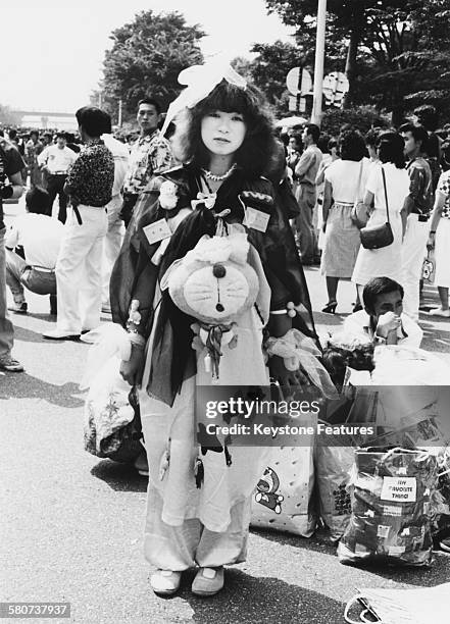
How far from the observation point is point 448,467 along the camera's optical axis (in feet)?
11.8

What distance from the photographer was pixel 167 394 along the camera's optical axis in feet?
9.51

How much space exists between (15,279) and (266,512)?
4783 millimetres

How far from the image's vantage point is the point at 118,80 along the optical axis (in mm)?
66688

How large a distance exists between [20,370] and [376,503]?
130 inches

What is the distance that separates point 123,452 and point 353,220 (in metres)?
4.54

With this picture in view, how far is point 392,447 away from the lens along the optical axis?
342 centimetres

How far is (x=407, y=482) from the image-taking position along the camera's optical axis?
326 centimetres

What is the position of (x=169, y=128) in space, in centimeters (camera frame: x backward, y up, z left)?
(-343, 73, 22)

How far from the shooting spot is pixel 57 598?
3016 millimetres

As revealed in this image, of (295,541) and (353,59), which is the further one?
(353,59)

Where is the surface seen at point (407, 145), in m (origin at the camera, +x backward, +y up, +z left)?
(-7.65, 1.48, -1.62)

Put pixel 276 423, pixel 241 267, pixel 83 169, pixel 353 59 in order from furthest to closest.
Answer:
1. pixel 353 59
2. pixel 83 169
3. pixel 276 423
4. pixel 241 267

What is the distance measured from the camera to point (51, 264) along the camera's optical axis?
24.6ft

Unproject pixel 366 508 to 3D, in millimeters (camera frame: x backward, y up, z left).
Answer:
(-3291, -751, -543)

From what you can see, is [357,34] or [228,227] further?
[357,34]

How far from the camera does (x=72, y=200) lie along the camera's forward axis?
666 centimetres

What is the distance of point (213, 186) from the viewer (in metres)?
3.02

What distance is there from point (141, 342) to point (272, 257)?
1.81 ft

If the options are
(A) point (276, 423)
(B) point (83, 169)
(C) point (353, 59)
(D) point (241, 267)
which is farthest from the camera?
(C) point (353, 59)

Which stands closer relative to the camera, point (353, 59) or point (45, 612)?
point (45, 612)

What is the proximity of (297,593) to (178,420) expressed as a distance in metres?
0.79

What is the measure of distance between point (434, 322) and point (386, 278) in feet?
11.9
